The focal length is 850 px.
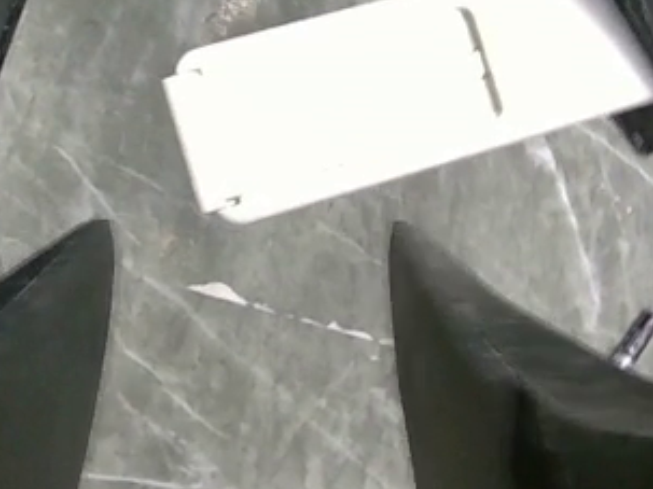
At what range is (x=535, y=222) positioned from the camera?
1.428 feet

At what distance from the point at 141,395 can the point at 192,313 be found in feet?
0.128

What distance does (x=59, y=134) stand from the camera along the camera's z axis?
342 mm

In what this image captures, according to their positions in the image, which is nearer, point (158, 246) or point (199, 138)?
point (199, 138)

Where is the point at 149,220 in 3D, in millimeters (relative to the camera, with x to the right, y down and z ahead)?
(-75, -10, 356)

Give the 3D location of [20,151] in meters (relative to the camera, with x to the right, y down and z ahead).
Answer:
(-0.124, -0.037, 0.335)

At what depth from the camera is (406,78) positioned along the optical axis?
166 mm

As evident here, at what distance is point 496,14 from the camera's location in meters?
0.170

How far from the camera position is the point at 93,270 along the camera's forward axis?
0.129m

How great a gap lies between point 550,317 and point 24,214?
25.7 centimetres

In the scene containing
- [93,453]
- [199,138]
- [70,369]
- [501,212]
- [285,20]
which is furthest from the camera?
[501,212]

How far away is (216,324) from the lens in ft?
1.202

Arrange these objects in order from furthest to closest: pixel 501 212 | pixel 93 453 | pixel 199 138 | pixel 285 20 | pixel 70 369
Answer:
1. pixel 501 212
2. pixel 285 20
3. pixel 93 453
4. pixel 199 138
5. pixel 70 369

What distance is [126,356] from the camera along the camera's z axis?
350 millimetres

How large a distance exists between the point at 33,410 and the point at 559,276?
372mm

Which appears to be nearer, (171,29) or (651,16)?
(651,16)

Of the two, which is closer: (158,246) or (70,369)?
(70,369)

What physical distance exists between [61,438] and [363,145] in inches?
3.18

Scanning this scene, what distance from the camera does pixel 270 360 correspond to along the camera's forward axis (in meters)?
0.376

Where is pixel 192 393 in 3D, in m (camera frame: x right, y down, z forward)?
(-0.056, 0.061, 0.362)

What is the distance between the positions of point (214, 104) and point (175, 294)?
211 millimetres

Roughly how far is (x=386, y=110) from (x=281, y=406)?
0.768 feet

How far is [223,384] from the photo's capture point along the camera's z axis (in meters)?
0.367
